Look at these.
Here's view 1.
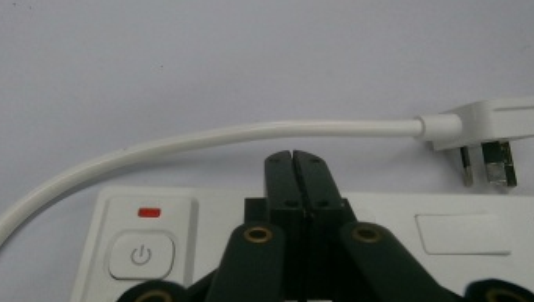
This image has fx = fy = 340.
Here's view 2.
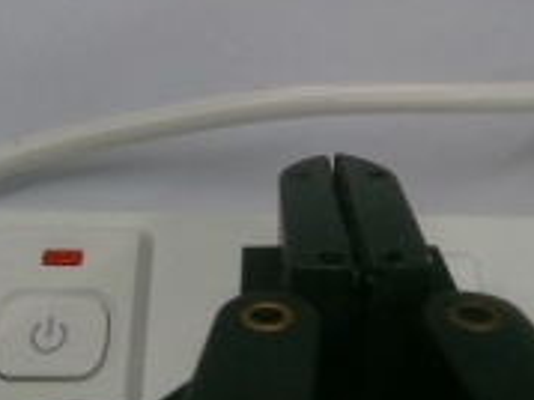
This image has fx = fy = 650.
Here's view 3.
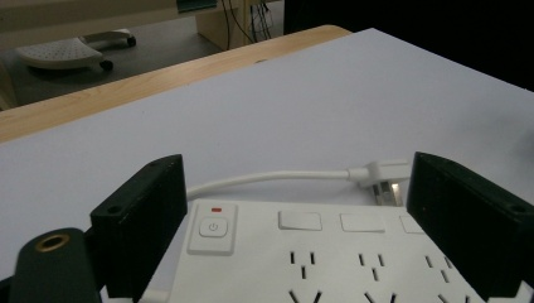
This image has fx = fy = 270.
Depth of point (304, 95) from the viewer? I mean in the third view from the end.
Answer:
Roughly 17.9 cm
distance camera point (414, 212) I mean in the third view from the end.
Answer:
Roughly 11.7 cm
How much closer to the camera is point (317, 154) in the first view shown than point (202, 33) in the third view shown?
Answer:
184.8 cm
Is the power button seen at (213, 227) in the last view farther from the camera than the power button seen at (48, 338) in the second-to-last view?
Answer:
Yes
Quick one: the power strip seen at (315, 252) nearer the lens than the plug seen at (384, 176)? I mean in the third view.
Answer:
Yes
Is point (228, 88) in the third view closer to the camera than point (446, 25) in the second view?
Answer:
No
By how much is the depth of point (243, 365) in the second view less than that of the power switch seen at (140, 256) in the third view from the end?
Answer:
3.2 cm
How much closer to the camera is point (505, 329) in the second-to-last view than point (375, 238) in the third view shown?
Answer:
11.5 cm
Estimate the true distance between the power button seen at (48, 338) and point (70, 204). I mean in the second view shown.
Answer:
Roughly 5.0 cm
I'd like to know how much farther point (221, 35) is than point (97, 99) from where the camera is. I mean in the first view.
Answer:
Roughly 3.7 cm
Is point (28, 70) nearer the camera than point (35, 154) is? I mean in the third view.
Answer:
No
